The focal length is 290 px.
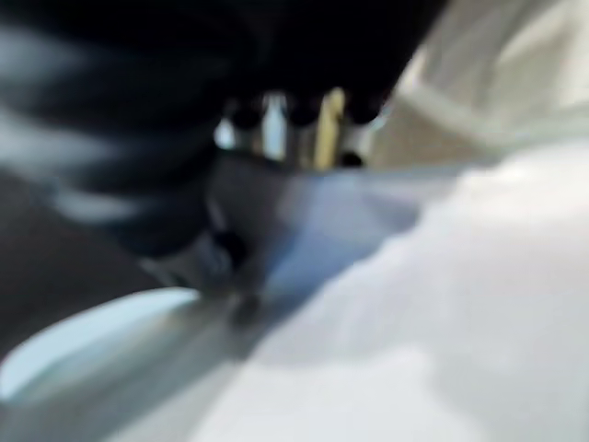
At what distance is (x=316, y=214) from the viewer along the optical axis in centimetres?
10.3

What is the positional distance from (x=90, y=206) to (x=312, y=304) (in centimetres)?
6.4

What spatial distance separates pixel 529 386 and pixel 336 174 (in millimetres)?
79

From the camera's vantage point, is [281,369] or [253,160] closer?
[281,369]

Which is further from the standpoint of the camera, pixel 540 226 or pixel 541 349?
pixel 540 226

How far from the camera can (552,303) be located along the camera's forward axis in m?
0.077

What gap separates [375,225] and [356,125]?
0.035 meters

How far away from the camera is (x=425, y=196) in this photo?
0.106 meters

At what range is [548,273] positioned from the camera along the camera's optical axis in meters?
0.083

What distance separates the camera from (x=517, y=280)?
8.4 centimetres

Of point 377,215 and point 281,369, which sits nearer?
point 281,369

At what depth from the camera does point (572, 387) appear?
6.2 centimetres

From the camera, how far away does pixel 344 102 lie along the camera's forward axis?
90mm

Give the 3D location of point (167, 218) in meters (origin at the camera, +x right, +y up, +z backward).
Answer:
(-0.029, 0.004, -0.075)

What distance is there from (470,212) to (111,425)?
0.125 meters

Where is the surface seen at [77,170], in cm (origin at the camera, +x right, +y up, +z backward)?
(-3.8, 1.2, -5.5)

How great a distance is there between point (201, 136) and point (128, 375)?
0.073 metres

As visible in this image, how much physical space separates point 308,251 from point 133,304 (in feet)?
0.246

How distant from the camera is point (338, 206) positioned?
10.4 centimetres

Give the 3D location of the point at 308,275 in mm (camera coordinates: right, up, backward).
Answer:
(9, -14, -97)

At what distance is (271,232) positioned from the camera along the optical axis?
10.2 cm
